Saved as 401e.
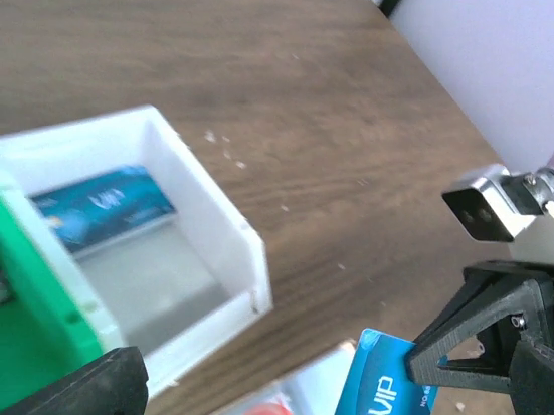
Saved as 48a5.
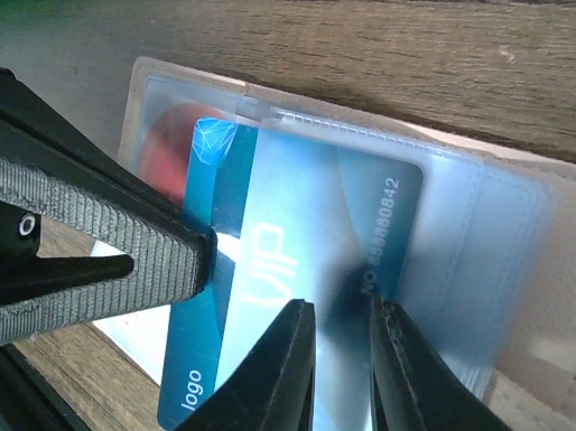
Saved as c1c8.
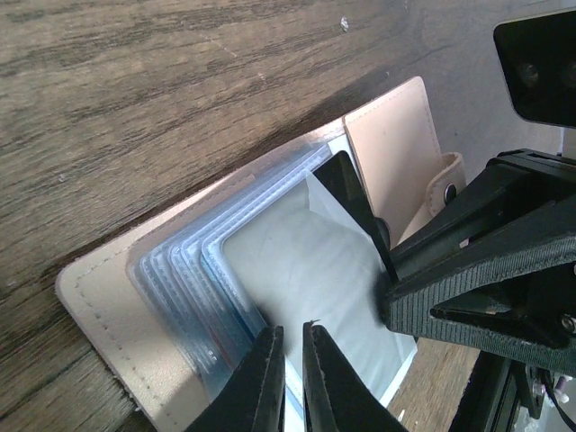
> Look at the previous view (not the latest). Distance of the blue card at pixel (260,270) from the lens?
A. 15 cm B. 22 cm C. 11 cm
C.
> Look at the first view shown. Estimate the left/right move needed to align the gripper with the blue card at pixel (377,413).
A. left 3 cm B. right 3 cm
B.
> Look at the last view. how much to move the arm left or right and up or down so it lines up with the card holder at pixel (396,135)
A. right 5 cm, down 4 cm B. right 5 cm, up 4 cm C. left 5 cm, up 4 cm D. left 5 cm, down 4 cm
B.
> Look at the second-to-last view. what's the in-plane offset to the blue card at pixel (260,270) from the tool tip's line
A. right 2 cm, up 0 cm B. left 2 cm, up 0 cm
B.
